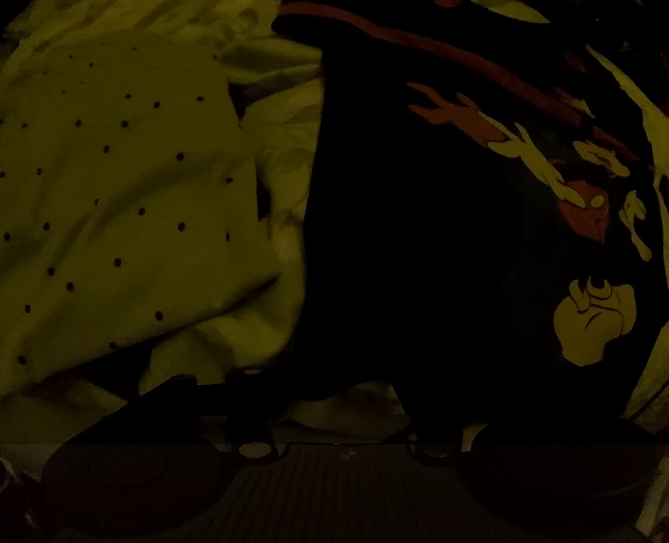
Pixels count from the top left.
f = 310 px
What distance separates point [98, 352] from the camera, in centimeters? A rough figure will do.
11 cm.
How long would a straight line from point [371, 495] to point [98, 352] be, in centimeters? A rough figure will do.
Somewhere around 14 cm.
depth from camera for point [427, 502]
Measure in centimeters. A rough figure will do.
About 5 cm.
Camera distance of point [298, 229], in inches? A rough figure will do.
7 in, roughly.
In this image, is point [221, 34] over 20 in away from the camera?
Nope
